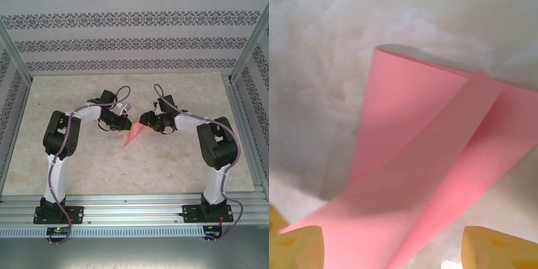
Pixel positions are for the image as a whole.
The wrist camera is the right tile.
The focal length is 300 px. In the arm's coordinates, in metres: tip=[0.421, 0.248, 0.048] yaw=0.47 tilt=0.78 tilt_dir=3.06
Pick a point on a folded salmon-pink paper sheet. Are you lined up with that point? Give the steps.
Folded salmon-pink paper sheet: at (429, 161)
Where the gripper would land if it went straight down: (452, 208)
Error right in the image: about -0.001 m
Error up in the image: about 0.022 m
Image right, in the arm's axes = (cos(yaw), sin(yaw)) = (cos(0.47), sin(0.47)) = (0.892, 0.453)
Image up, in the arm's axes = (-sin(yaw), cos(yaw)) = (-0.453, 0.892)
Move = error right * image right + error up * image up = -0.001 * (0.892, 0.453) + 0.022 * (-0.453, 0.892) = (-0.011, 0.019) m
Goal = tip + move = (0.421, 0.248) + (-0.011, 0.019) = (0.410, 0.267) m
Distance to move = sqrt((-0.011)^2 + 0.019^2) = 0.022 m
Lined up (within 0.02 m)? 0.022 >= 0.02, so no
